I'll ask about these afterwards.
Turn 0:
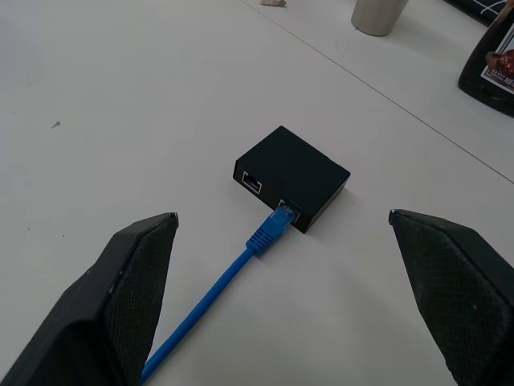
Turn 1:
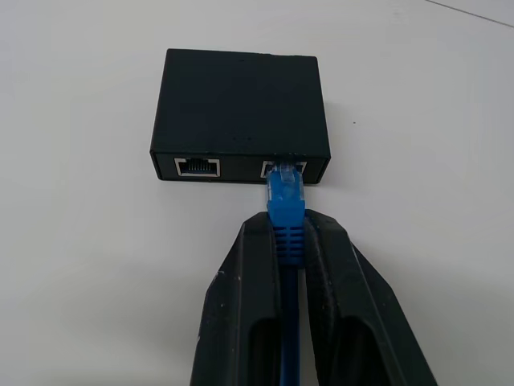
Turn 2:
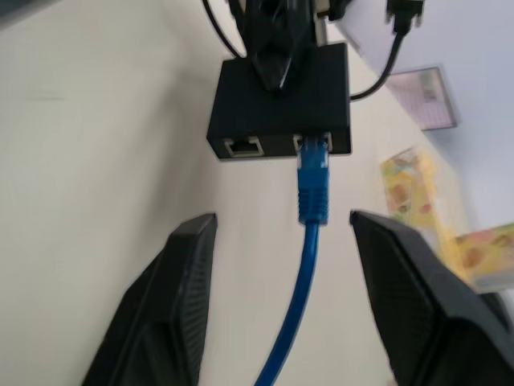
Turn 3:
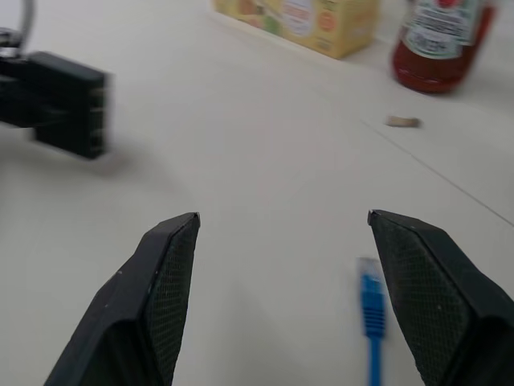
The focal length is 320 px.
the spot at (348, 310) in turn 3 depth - 155 millimeters
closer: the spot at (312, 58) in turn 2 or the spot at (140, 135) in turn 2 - the spot at (312, 58) in turn 2
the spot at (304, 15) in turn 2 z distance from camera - 139 millimeters
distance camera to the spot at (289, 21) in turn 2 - 135 millimeters
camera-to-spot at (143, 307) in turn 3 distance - 58 millimeters
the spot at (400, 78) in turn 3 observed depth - 307 millimeters
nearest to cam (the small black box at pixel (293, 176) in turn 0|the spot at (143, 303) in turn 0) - the spot at (143, 303) in turn 0
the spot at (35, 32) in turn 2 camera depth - 193 millimeters
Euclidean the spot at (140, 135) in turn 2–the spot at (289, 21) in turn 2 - 129 millimeters
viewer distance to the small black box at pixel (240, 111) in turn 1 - 103 millimeters
